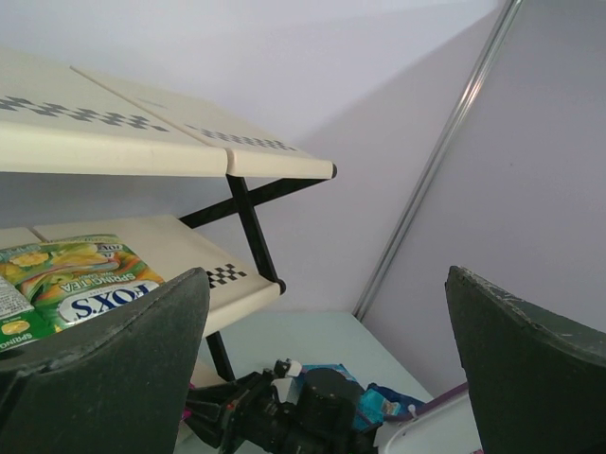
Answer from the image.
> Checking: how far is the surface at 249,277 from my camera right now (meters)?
The range from the camera to the surface at 249,277 is 0.624 m.
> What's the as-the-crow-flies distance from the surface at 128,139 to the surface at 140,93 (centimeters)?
A string stretched from the surface at 128,139 to the surface at 140,93 would measure 24.4 cm.
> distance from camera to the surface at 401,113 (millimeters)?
From the viewpoint of this photo, the surface at 401,113 is 926 mm away.
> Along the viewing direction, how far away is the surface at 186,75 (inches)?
The camera sees the surface at 186,75 at a depth of 25.9 in.
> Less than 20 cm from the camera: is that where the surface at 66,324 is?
no
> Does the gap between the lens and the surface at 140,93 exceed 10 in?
yes
